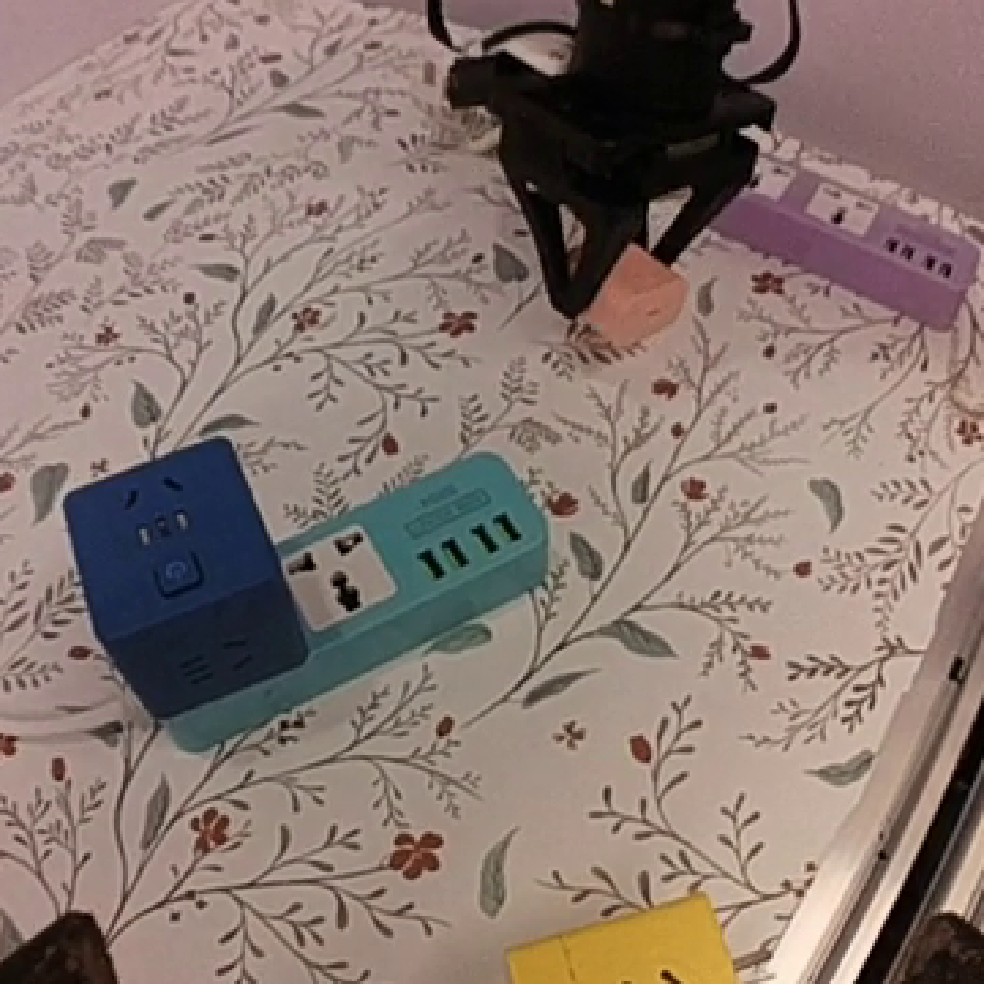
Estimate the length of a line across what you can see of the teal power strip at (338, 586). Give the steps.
Physical size ≈ 5.6 cm
Edges: (310, 529), (377, 666)
Size in the image = √((377 - 310)² + (666 - 529)²) = 153 px
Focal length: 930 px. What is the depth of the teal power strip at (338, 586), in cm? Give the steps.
Distance from the camera = focal length × physical size / size in the image = 930 × 5.6 / 153 = 34.0 cm
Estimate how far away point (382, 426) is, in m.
0.406
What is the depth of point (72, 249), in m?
0.483
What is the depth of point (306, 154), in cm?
52.9
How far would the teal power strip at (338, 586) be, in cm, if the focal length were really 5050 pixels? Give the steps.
Distance from the camera = focal length × physical size / size in the image = 5050 × 5.6 / 153 = 184.8 cm
